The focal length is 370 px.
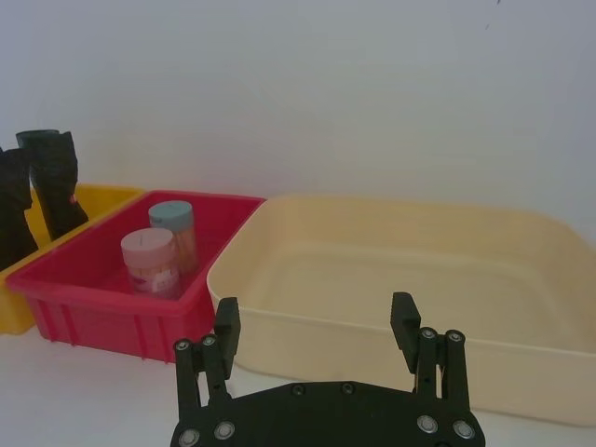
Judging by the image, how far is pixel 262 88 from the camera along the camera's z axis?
0.495 metres

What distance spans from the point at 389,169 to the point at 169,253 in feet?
1.004

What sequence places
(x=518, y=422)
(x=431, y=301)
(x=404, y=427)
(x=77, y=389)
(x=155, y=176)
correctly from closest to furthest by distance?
1. (x=404, y=427)
2. (x=518, y=422)
3. (x=77, y=389)
4. (x=431, y=301)
5. (x=155, y=176)

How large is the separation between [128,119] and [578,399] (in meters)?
0.616

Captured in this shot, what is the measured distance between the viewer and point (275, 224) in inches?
19.23

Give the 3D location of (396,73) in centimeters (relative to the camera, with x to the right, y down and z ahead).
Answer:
(12.1, -18.5, 45.1)

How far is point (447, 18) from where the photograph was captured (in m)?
0.415

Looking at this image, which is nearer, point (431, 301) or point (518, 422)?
point (518, 422)

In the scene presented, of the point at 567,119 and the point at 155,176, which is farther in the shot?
the point at 155,176

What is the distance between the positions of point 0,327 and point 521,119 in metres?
0.616

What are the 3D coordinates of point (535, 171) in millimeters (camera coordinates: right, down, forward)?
(302, -65, 465)

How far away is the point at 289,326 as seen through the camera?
266 millimetres

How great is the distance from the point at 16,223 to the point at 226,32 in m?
0.334

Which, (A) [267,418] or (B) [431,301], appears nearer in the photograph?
(A) [267,418]

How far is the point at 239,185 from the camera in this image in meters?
0.565

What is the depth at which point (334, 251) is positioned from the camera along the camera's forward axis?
503 mm

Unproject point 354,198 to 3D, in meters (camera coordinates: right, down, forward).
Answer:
(0.074, -0.032, 0.487)

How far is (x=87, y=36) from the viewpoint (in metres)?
0.517

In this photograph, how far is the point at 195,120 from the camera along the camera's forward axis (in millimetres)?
535

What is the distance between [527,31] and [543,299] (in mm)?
299

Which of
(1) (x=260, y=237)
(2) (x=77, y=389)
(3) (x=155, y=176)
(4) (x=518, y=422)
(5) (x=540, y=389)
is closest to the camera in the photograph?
(5) (x=540, y=389)

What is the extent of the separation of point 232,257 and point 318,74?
0.868 feet

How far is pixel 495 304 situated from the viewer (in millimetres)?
402
